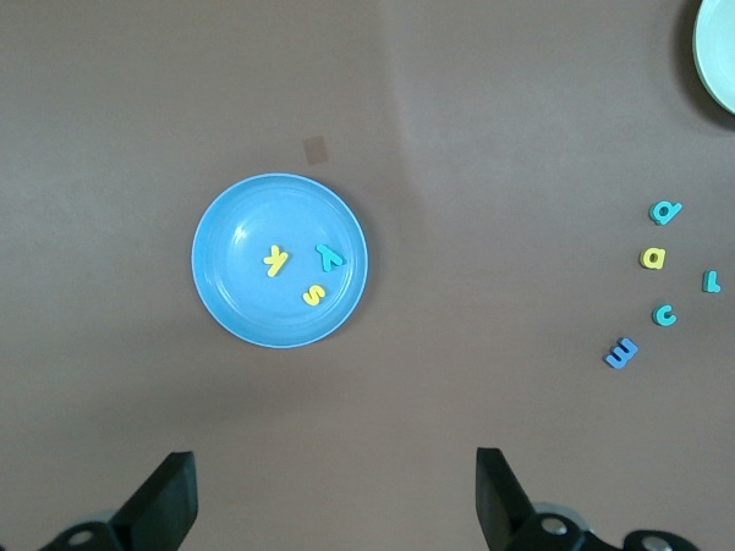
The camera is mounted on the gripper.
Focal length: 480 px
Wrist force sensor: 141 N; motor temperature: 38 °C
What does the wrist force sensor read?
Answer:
The wrist force sensor reads 141 N.
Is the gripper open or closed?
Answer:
The gripper is open, with its two fingers wide apart.
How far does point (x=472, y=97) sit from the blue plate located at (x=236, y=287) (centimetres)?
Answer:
The 3D distance between the blue plate located at (x=236, y=287) and point (x=472, y=97) comes to 34.8 centimetres.
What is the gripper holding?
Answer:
Nothing.
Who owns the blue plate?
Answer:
Can't tell from the photo.
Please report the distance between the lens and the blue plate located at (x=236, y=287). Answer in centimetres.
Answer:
Along the camera's viewing axis, the blue plate located at (x=236, y=287) is 55.1 centimetres out.
